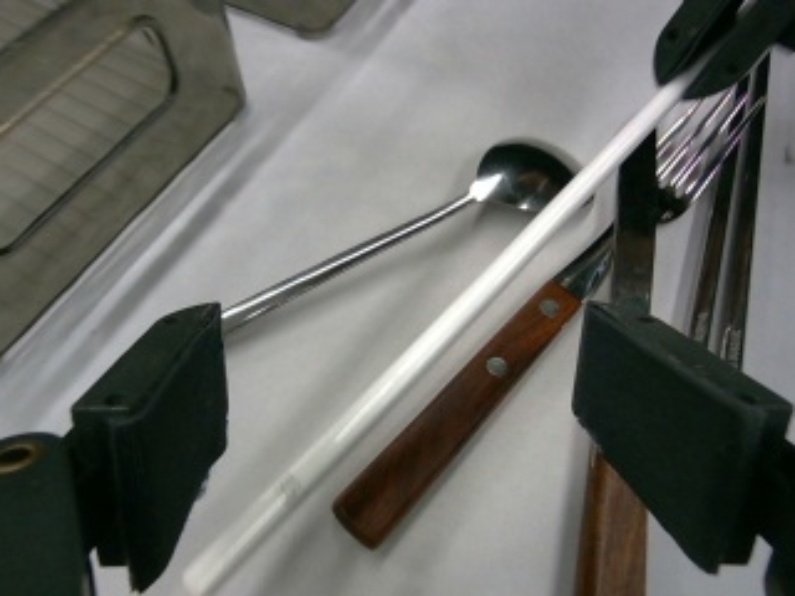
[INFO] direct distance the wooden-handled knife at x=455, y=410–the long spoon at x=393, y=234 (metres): 0.065
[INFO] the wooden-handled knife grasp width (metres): 0.014
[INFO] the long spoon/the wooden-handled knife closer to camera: wooden-handled knife
